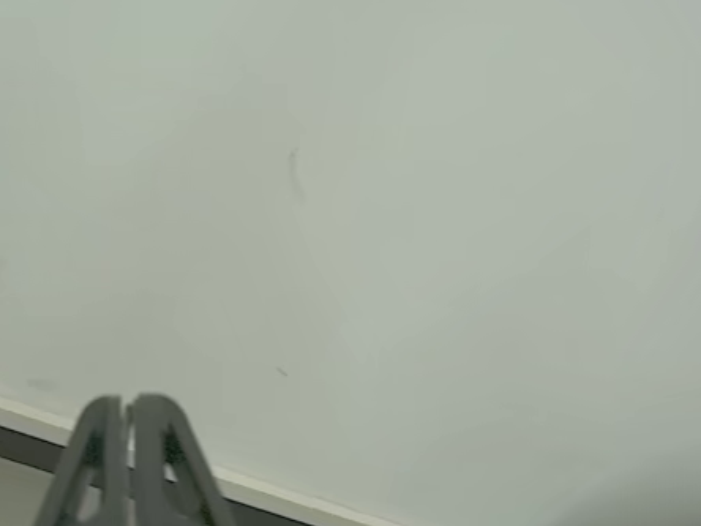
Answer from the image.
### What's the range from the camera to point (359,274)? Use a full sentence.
Relative to the camera, point (359,274) sits at a depth of 66.1 centimetres.

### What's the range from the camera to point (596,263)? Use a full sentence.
Relative to the camera, point (596,263) sits at a depth of 69.1 centimetres.

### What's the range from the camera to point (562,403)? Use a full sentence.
Relative to the camera, point (562,403) sits at a depth of 75.4 centimetres.

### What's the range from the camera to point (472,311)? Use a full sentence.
Relative to the camera, point (472,311) sits at a depth of 69.5 centimetres.

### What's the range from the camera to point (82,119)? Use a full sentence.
Relative to the camera, point (82,119) sits at a depth of 56.3 centimetres.

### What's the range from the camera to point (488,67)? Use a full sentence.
Relative to the camera, point (488,67) sits at a depth of 60.2 centimetres.

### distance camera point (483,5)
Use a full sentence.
The estimated depth of point (483,5) from the camera is 58.3 centimetres.

